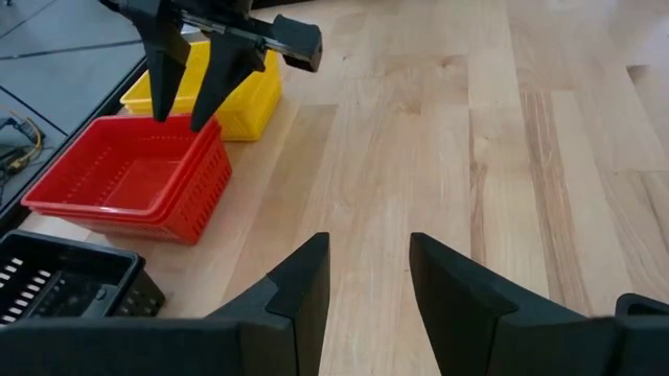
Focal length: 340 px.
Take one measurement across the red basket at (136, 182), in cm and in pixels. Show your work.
Real size ≈ 15.8 cm
Opposite edges: (55, 163), (225, 184)
Size in pixels = √((225 - 55)² + (184 - 163)²) = 171 px
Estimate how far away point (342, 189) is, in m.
0.306
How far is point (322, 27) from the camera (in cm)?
50.8
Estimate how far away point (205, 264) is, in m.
0.291
